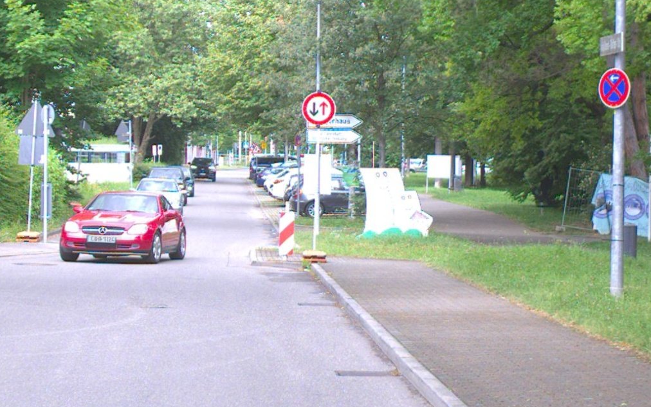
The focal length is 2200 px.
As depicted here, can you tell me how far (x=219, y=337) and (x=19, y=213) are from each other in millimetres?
26915

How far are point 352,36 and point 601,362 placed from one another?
3778 centimetres

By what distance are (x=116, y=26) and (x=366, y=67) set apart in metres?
8.67

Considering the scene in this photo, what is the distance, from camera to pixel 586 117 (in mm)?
76961

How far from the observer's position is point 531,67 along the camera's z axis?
6514 cm

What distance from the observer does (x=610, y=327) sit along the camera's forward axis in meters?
20.8

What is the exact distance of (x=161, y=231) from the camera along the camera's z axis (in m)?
39.1

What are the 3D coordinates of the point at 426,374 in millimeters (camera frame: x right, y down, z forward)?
(784, 1324, 17161)

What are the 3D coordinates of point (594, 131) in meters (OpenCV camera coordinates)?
(9.31, -2.48, 76.57)

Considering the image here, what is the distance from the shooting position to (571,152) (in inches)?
3021

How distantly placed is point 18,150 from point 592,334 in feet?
93.6

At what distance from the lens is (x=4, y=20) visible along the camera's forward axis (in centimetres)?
6015

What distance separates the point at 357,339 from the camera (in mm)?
21538

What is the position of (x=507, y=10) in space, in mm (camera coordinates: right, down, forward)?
(4902, -5179, 59617)

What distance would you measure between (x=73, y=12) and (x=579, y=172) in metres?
23.1

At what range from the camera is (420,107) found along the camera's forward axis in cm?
5559

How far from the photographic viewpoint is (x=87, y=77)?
199 ft
